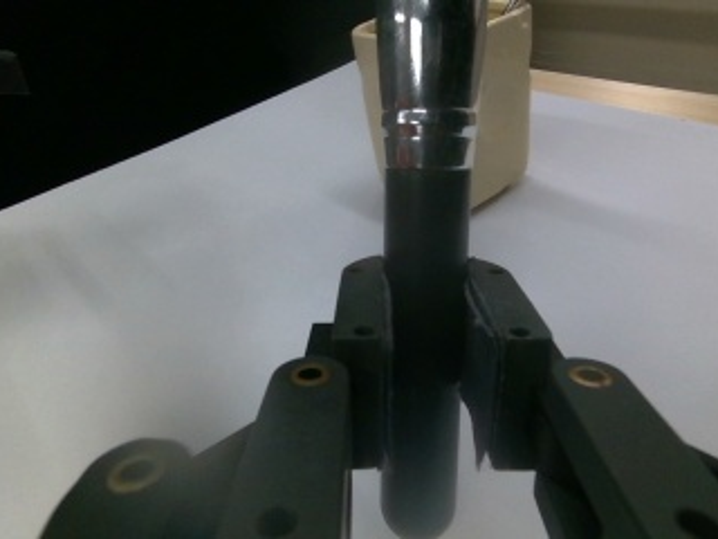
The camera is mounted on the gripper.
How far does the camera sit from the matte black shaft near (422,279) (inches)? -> ~3.1 inches
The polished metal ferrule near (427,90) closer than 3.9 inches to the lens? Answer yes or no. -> yes
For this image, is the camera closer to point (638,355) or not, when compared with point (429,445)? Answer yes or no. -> no
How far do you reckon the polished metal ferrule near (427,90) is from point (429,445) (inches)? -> ~2.3 inches
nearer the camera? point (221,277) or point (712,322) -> point (712,322)
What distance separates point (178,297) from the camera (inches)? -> ~11.8 inches
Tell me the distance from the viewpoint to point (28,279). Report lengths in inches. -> ~14.0 inches
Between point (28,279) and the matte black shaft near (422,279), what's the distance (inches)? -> ~14.6 inches
